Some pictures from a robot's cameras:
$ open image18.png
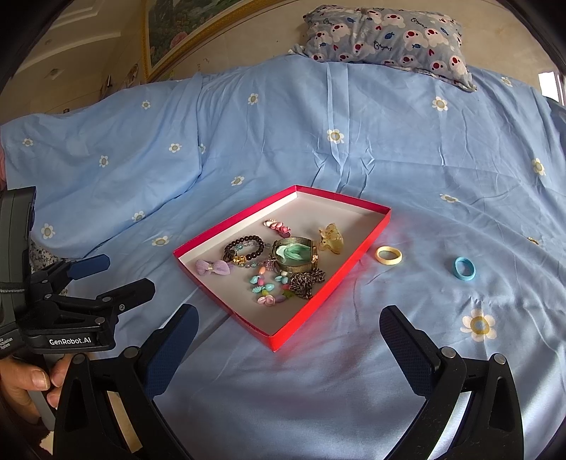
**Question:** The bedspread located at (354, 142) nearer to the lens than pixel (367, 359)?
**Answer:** Nope.

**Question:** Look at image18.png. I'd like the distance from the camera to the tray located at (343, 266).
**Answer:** 23.2 cm.

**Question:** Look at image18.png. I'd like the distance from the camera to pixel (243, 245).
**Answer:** 33.1 cm.

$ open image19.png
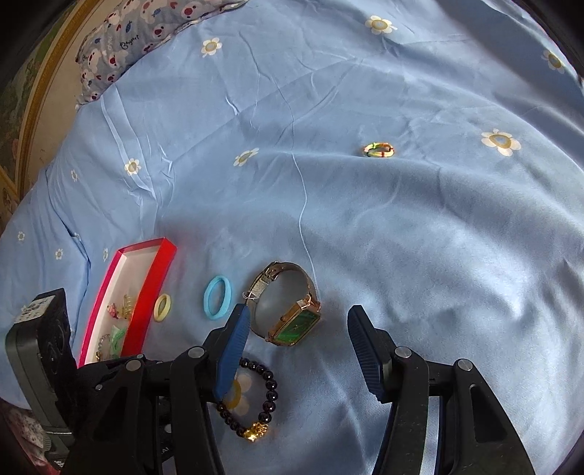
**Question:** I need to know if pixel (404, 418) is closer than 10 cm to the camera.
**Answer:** Yep.

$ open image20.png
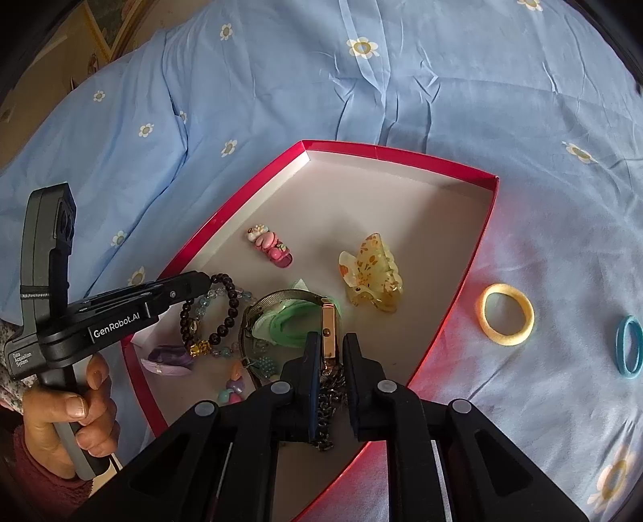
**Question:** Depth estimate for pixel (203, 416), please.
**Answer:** 6.0 cm.

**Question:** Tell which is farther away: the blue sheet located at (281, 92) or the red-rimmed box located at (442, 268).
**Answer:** The blue sheet.

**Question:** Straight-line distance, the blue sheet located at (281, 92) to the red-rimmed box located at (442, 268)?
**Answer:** 40.7 cm.

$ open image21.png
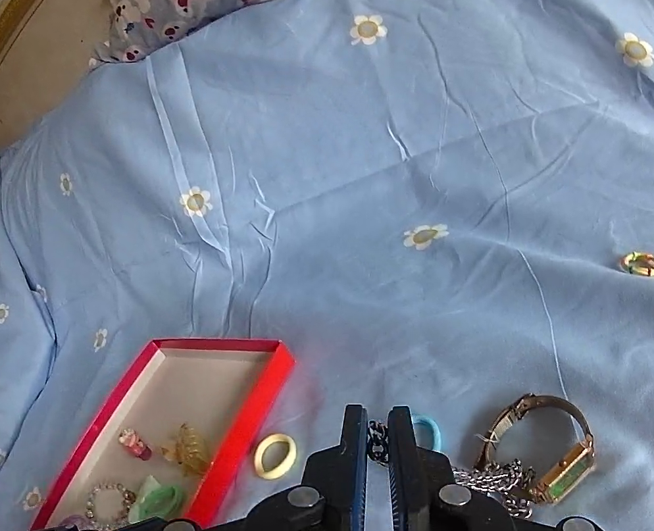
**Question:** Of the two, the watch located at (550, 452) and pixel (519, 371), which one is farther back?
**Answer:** Pixel (519, 371).

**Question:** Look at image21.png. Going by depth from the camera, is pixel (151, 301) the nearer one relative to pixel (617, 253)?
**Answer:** Nope.

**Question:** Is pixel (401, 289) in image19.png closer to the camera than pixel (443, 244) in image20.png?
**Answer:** Yep.

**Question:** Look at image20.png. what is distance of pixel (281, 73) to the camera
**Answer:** 32.7 cm.

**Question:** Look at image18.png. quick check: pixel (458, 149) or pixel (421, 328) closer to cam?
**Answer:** Pixel (421, 328).

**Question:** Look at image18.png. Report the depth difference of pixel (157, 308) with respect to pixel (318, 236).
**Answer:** -8.0 cm.

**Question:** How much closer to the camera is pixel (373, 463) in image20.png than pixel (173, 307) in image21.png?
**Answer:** 47.5 cm.

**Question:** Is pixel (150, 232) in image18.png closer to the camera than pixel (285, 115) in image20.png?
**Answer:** Nope.

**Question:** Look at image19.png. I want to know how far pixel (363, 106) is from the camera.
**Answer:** 24.7 cm.

